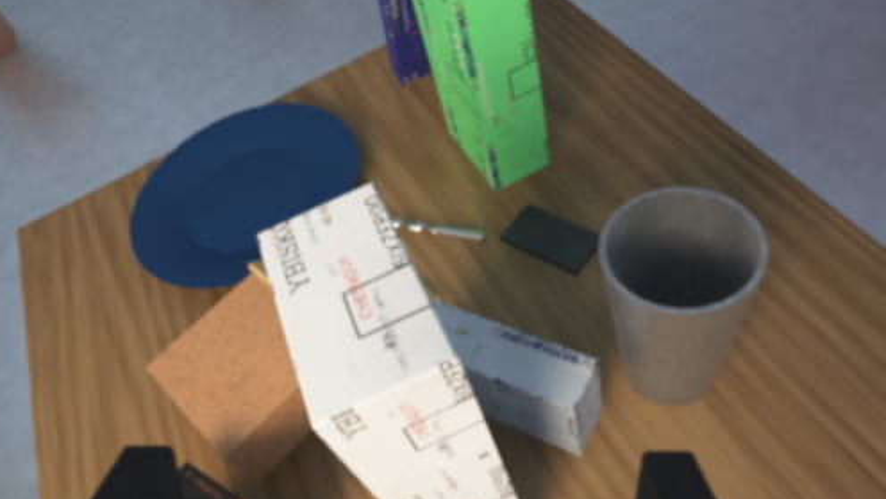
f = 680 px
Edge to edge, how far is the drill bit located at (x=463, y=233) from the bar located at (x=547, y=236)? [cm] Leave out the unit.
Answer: 1.0
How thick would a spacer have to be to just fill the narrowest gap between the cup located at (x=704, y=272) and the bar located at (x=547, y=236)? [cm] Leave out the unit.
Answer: 5.8
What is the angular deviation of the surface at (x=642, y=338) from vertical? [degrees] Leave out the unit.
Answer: 5
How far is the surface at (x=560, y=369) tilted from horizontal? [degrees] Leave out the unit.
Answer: 0
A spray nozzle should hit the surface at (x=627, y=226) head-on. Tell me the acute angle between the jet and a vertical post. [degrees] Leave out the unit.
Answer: 84
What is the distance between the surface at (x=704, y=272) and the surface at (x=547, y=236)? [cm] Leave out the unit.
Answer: 12.9
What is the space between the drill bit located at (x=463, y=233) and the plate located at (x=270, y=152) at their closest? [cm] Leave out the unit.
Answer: 2.8
